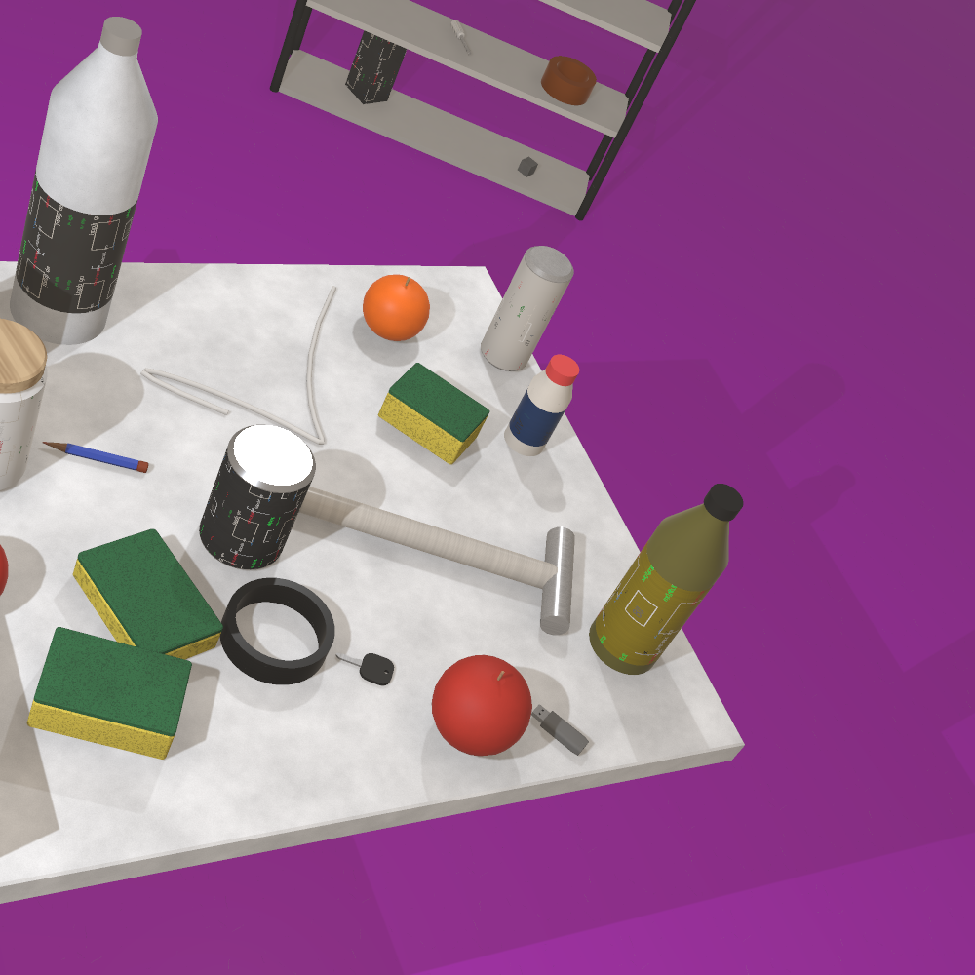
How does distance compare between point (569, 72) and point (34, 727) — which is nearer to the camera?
point (34, 727)

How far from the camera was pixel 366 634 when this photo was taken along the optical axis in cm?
131.9

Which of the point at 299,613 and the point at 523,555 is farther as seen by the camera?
the point at 523,555

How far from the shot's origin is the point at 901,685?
2.88 meters

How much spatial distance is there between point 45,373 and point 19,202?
1.79 metres

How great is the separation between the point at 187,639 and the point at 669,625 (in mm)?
415

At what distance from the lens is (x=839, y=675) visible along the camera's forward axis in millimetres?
2836

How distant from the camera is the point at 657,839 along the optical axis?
2.44 meters

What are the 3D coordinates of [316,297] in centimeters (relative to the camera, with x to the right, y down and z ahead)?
(-17.5, -19.4, 158.8)

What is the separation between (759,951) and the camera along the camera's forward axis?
2367 millimetres

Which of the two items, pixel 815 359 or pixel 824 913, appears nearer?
pixel 824 913

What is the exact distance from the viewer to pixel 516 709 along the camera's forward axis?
1.24 meters

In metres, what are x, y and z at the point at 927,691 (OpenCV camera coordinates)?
(0.821, 0.381, 2.892)

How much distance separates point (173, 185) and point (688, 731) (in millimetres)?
2051

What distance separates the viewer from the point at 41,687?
1.13 m

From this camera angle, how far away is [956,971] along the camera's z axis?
247.8 centimetres

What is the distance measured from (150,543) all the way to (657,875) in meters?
1.37
